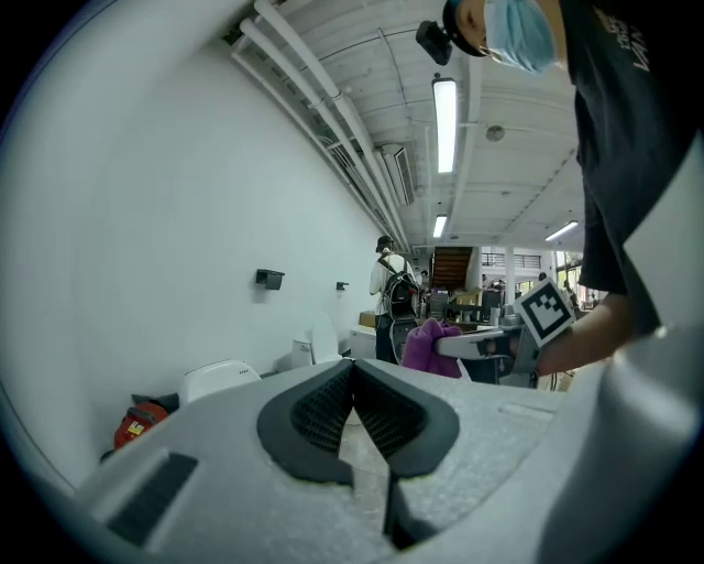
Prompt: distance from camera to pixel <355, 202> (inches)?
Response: about 97.4 in

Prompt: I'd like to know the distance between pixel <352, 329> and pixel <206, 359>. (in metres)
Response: about 1.687 m

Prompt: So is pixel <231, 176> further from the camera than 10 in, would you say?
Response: yep

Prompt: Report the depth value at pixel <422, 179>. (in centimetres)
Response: about 236.1 cm

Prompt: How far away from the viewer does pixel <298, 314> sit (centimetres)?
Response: about 148.3 cm

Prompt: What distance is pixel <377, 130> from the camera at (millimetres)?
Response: about 1568 mm

